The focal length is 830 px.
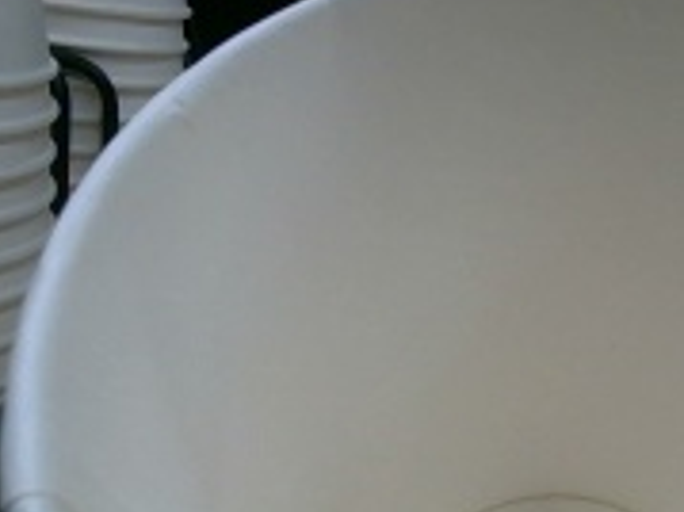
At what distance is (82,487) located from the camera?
0.069 meters

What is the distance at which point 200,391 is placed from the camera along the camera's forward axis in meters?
0.087

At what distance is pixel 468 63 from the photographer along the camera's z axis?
0.101 m

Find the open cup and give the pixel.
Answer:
(582, 391)

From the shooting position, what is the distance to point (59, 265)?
0.075 meters

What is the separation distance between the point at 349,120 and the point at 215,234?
22 millimetres

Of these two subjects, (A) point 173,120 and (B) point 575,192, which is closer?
(A) point 173,120

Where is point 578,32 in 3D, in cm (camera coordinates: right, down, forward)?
(2.9, -2.7, 9.9)

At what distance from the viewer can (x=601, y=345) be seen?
11.7 centimetres

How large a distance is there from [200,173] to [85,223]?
14 mm

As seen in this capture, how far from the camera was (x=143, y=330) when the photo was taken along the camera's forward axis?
3.20 inches

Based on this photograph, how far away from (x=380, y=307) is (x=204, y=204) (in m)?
0.029

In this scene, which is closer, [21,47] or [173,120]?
[173,120]

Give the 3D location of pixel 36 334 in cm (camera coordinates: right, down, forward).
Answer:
(-2.4, 0.6, 7.2)

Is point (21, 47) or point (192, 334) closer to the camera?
point (192, 334)

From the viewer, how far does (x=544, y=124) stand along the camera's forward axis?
10.6 cm

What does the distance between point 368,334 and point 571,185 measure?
34 millimetres

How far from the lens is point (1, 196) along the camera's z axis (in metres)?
0.278
